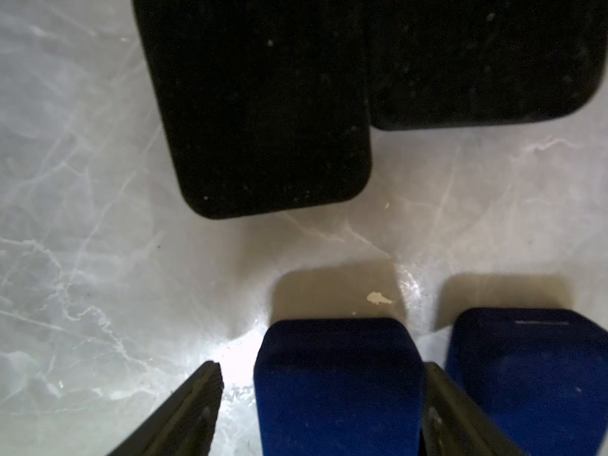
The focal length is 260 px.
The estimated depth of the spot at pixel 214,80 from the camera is 2.5 in.
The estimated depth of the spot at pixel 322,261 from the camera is 3.9 in.
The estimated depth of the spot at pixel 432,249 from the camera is 3.8 in.
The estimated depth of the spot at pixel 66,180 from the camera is 3.7 in.
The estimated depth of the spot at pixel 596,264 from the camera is 3.8 in.
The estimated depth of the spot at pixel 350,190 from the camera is 2.8 in.
